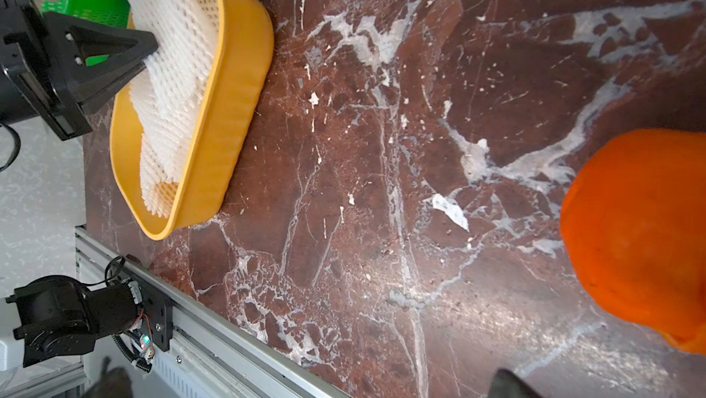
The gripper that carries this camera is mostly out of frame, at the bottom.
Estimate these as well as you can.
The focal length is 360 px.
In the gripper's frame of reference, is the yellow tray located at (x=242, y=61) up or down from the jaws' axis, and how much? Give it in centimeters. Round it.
4 cm up

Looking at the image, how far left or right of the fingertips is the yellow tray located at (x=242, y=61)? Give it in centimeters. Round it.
5 cm to the left

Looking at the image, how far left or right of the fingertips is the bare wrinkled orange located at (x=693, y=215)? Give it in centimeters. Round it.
12 cm to the right

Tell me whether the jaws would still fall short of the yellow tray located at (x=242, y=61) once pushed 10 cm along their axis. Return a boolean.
true

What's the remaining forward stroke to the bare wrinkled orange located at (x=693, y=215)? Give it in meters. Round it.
0.03 m

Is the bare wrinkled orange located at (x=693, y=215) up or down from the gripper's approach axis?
up

